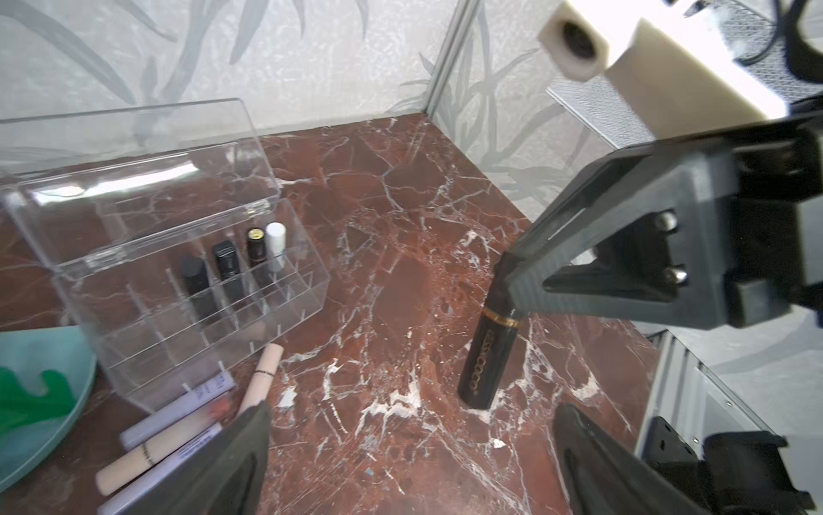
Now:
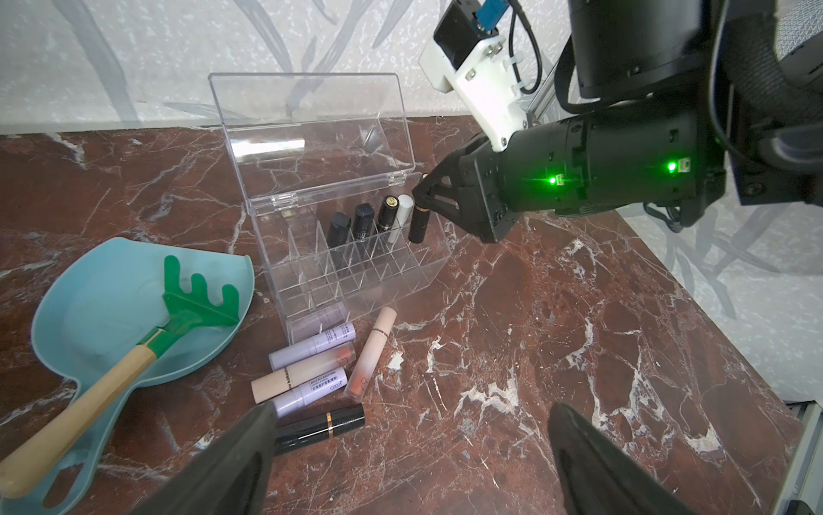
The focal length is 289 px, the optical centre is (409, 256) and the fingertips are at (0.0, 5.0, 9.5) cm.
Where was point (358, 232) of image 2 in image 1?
[224, 272]
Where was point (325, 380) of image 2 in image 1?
[197, 443]
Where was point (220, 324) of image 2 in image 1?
[53, 415]
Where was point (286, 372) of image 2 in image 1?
[144, 448]
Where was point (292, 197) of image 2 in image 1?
[116, 253]
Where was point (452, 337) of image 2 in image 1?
[349, 355]
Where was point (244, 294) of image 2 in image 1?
[79, 373]
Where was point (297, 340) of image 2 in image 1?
[158, 407]
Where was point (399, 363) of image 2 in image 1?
[292, 399]
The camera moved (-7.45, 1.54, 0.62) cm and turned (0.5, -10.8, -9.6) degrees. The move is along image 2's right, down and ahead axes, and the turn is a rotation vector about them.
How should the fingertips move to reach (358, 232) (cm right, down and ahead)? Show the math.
Same point in image 1: (224, 272)
Lens distortion: small
Corrected for the turn = (224, 272) rotated by (-0.5, 10.8, 9.6) degrees = (293, 249)
Disparity in x = 293 - 358 = -65 px
Pixels from centre = 293 - 409 = -116 px
Depth = (focal length × move right - pixels from centre × move ahead) / disparity = (289 × (-7.45) - (-116) × 0.62) / (-65) = (-2153.05 - (-71.92)) / (-65) = -2081.13 / (-65) = 32.0 cm
Right of the camera ≈ -5.6 cm
Down from the camera ≈ -2.5 cm
Offset = (right, down, depth) - fingertips = (-5.6, -2.5, 32.0) - (0.0, 5.0, 9.5) = (-5.6, -7.5, 22.5) cm
Is that point where the fingertips would close? no
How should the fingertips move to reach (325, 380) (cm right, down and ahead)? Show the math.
Same point in image 1: (197, 443)
Lens distortion: small
Corrected for the turn = (197, 443) rotated by (-0.5, 10.8, 9.6) degrees = (246, 395)
Disparity in x = 246 - 325 = -79 px
Pixels from centre = 246 - 409 = -163 px
Depth = (focal length × move right - pixels from centre × move ahead) / disparity = (289 × (-7.45) - (-163) × 0.62) / (-79) = (-2153.05 - (-101.06)) / (-79) = -2051.99 / (-79) = 26.0 cm
Right of the camera ≈ -7.6 cm
Down from the camera ≈ 10.4 cm
Offset = (right, down, depth) - fingertips = (-7.6, 10.4, 26.0) - (0.0, 5.0, 9.5) = (-7.6, 5.4, 16.5) cm
Is that point where the fingertips would close? no
